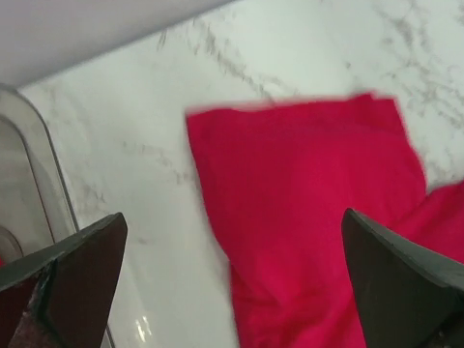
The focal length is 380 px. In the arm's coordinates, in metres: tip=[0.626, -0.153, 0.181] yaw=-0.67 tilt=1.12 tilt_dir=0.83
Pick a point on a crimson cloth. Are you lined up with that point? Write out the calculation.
Crimson cloth: pixel (281, 169)
Going straight down, the gripper lands at: (210, 242)
Offset right in the picture ≈ 0.055 m
Offset up in the picture ≈ 0.056 m
Picture right, in the arm's axes = (cos(yaw), sin(yaw)) = (cos(-0.67), sin(-0.67)) = (0.784, -0.621)
Picture up, in the arm's axes = (-sin(yaw), cos(yaw)) = (0.621, 0.784)
Move = offset right · picture right + offset up · picture up = 0.055 · (0.784, -0.621) + 0.056 · (0.621, 0.784) = (0.078, 0.010) m
Target = tip + move = (0.626, -0.153) + (0.078, 0.010) = (0.704, -0.143) m
Length of the move = √(0.078² + 0.010²) = 0.079 m
Lined up (within 0.02 m)? 0.079 ≥ 0.02, so no
